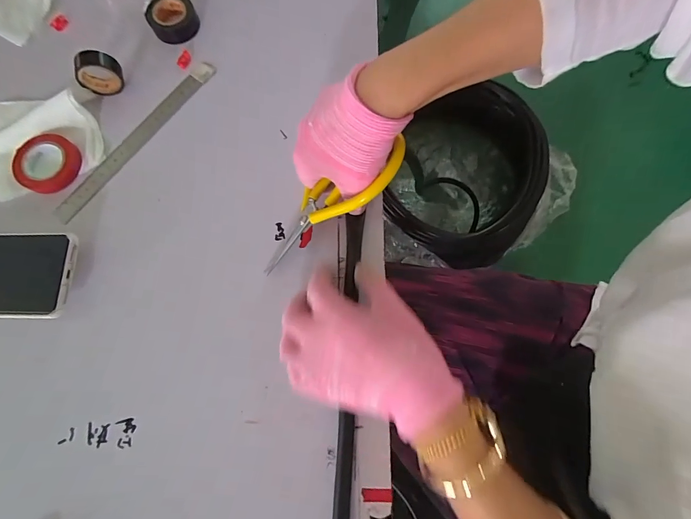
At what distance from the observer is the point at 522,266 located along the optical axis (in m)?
1.093

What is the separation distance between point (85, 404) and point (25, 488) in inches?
3.73

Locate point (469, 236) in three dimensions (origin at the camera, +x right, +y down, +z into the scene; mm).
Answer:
(332, -61, 919)

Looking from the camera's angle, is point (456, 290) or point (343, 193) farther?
point (456, 290)

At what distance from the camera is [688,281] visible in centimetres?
23.1

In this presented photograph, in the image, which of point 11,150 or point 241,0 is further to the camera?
point 241,0

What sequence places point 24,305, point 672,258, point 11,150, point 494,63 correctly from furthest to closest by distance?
1. point 11,150
2. point 24,305
3. point 672,258
4. point 494,63

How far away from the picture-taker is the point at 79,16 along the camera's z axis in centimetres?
39.3

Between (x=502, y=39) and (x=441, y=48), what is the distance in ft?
0.125

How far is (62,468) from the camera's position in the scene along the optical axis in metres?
0.368

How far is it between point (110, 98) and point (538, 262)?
1122mm

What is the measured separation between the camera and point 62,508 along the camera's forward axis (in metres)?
0.339

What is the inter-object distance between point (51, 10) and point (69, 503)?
0.534m

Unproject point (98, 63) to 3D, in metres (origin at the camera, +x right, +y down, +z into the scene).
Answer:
(-0.248, -0.196, 0.346)

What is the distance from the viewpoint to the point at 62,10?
0.395 meters

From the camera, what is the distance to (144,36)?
384mm

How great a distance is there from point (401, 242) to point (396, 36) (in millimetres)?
1023

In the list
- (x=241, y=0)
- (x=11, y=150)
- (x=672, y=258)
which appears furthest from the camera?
(x=241, y=0)

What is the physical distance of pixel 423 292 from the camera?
1.315 ft

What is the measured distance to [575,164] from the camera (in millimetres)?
1069

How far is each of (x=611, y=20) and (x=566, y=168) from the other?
101.5 cm

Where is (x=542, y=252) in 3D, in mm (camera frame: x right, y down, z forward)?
(614, -21, 1070)
